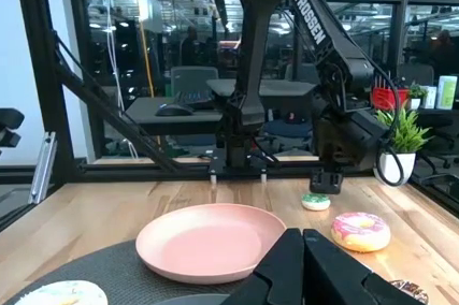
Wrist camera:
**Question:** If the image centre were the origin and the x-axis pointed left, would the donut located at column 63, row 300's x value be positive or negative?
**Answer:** Positive.

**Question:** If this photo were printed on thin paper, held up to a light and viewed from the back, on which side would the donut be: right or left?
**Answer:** Right.

